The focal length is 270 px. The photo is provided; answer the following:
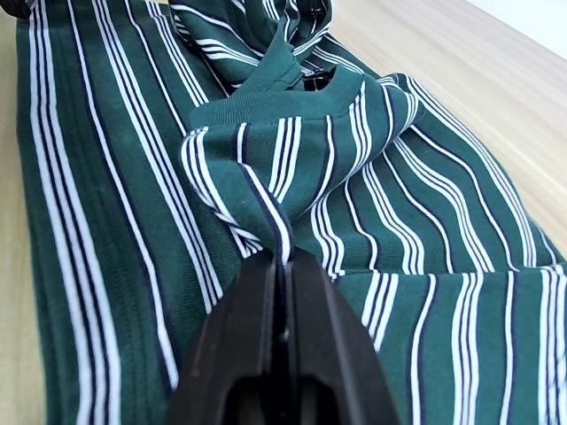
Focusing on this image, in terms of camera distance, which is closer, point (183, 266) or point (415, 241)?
point (183, 266)

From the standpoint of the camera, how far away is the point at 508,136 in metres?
0.257

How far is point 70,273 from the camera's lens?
10.5 centimetres

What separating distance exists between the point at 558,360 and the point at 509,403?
0.103 ft

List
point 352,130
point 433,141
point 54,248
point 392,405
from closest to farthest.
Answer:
point 392,405
point 54,248
point 352,130
point 433,141

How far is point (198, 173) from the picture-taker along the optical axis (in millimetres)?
114

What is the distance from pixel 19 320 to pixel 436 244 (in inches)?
7.43

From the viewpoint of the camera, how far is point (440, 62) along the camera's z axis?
33.3cm

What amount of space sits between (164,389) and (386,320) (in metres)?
0.087

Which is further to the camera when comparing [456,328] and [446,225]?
[446,225]

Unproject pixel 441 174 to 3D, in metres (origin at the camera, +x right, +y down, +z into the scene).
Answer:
(0.107, -0.037, 0.181)

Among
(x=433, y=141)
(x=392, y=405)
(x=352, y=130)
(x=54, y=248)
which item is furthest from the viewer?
(x=433, y=141)

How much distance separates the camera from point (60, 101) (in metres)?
0.145

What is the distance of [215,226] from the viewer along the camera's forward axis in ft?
0.387

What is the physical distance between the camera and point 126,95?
0.159 m

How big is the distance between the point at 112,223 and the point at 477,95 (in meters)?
0.372

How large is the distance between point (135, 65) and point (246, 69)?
0.072 m

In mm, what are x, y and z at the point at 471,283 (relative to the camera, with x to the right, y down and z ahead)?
(90, 26, 127)

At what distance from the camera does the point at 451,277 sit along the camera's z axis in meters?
0.127

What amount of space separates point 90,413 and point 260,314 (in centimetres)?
7.2

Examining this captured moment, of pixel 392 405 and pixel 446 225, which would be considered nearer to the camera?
pixel 392 405

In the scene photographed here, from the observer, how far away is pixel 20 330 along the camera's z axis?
9.5cm

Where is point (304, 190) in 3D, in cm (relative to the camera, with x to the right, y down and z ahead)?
(1.1, -1.8, 12.8)
